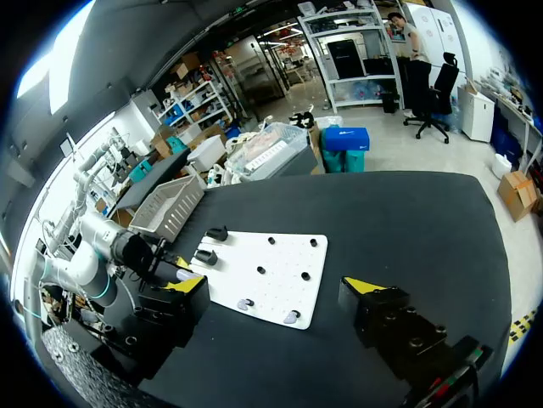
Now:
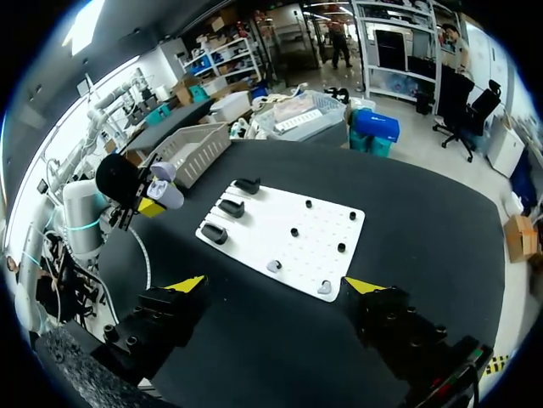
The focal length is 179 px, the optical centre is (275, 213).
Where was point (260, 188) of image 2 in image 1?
[229, 233]
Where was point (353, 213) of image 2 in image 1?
[313, 240]
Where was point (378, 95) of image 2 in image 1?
[346, 108]
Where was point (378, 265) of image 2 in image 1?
hidden
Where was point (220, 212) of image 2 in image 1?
[197, 261]
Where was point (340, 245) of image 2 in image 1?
[304, 274]
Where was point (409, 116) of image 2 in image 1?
[379, 119]
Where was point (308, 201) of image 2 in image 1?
[270, 238]
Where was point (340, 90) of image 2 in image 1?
[304, 114]
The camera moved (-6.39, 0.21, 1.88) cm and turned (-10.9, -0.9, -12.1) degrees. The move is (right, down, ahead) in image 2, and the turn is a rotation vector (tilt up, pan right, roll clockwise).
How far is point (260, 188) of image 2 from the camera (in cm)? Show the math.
Match in image 1: (229, 233)
Lens distortion: small
Without the rotation = (229, 233) rotated by (10.9, 0.9, 12.1) degrees = (232, 189)
Shift in x = 232 − 260 = -28 px
Pixels from centre = 232 − 275 = -43 px
Depth = (focal length × move right − pixels from centre × move ahead) / shift = (179 × (-6.39) − (-43) × 1.88) / (-28) = (-1143.81 − (-80.84)) / (-28) = -1062.97 / (-28) = 38.0 cm
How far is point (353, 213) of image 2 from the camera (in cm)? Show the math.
Match in image 1: (313, 240)
Lens distortion: too large to triangulate
Estimated depth ≈ 27.5 cm
